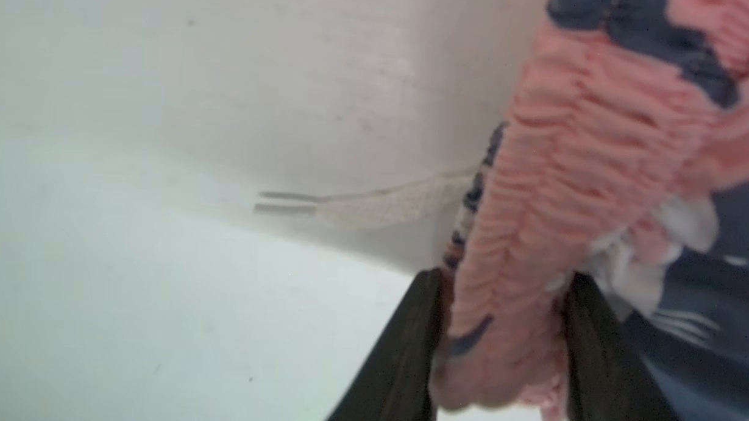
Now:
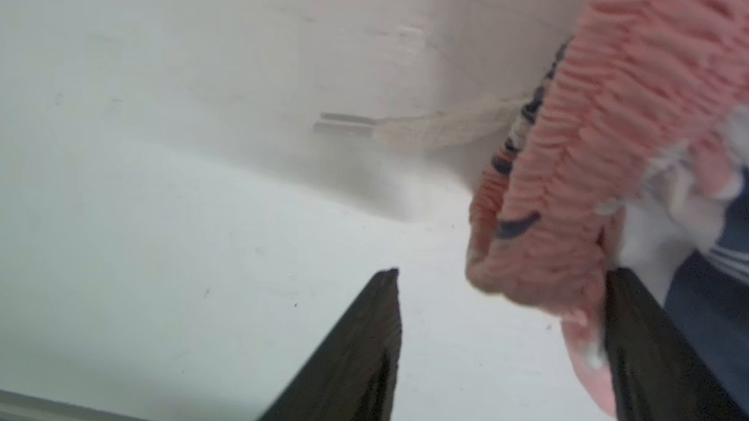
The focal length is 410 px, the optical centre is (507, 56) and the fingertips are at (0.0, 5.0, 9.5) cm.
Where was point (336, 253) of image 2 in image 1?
[295, 329]
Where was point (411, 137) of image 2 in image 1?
[356, 216]
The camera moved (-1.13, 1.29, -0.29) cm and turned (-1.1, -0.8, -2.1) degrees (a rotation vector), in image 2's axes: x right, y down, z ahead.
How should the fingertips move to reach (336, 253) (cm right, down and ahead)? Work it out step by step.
Match in image 1: (295, 329)
Lens distortion: small
Without the rotation = (295, 329) rotated by (1.1, 0.8, 2.1) degrees = (295, 308)
Disparity in y = 308 − 253 = 55 px
Pixels from centre = 308 − 56 = 252 px
Depth = (focal length × move down − pixels from centre × move ahead) / disparity = (410 × 1.29 − 252 × (-0.29)) / 55 = (528.9 − (-73.08)) / 55 = 601.98 / 55 = 10.9 cm
Right of the camera ≈ -4.6 cm
Down from the camera ≈ 4.9 cm
From the fingertips = (right, down, depth) − fingertips = (-4.6, 4.9, 10.9) − (0.0, 5.0, 9.5) = (-4.6, -0.1, 1.4) cm
Would closing now pinch that exact spot? maybe
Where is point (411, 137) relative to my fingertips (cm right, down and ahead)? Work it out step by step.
Match in image 1: (356, 216)
Lens distortion: small
Without the rotation = (356, 216) rotated by (1.1, 0.8, 2.1) degrees = (358, 201)
Disparity in y = 201 − 137 = 64 px
Pixels from centre = 201 − 56 = 145 px
Depth = (focal length × move down − pixels from centre × move ahead) / disparity = (410 × 1.29 − 145 × (-0.29)) / 64 = (528.9 − (-42.05)) / 64 = 570.95 / 64 = 8.9 cm
Right of the camera = (x − centre x) × depth / focal length = (411 − 507) × 8.9 / 410 = -2.1 cm
Down from the camera = (y − centre y) × depth / focal length = (137 − 56) × 8.9 / 410 = 1.8 cm
From the fingertips = (right, down, depth) − fingertips = (-2.1, 1.8, 8.9) − (0.0, 5.0, 9.5) = (-2.1, -3.2, -0.6) cm
Would closing now pinch that exact spot? no
